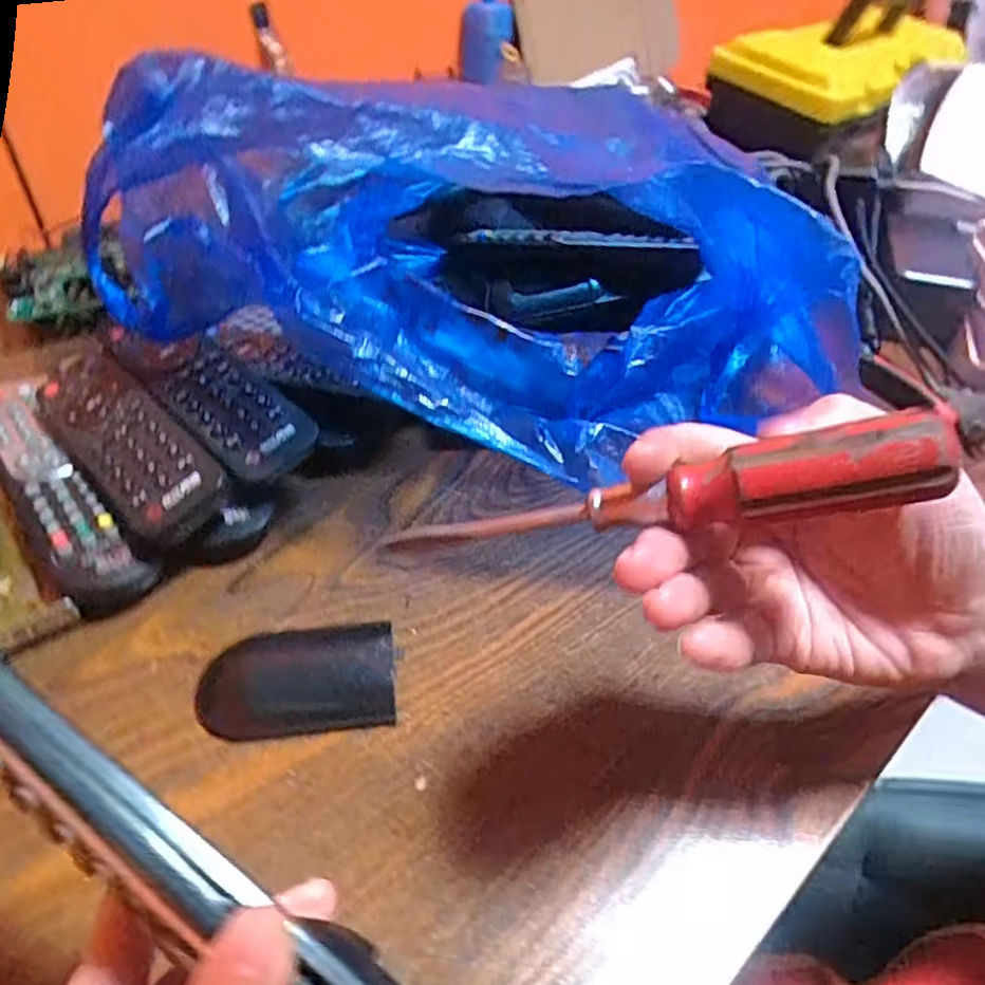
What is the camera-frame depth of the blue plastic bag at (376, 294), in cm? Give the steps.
Edges: (102, 118), (860, 382)
Actual span parallel to the image plane ≈ 45.9 cm
Span in pixels = √((860 - 102)² + (382 - 118)²) = 803 px
Focal length ≈ 690 px
Depth = focal length · actual span / span in pixels = 690 · 45.9 / 803 = 39.4 cm
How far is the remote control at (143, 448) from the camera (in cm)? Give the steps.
Edges: (54, 372), (203, 527)
Actual span parallel to the image plane ≈ 10.7 cm
Span in pixels = √((203 - 54)² + (527 - 372)²) = 215 px
Depth = focal length · actual span / span in pixels = 690 · 10.7 / 215 = 34.3 cm
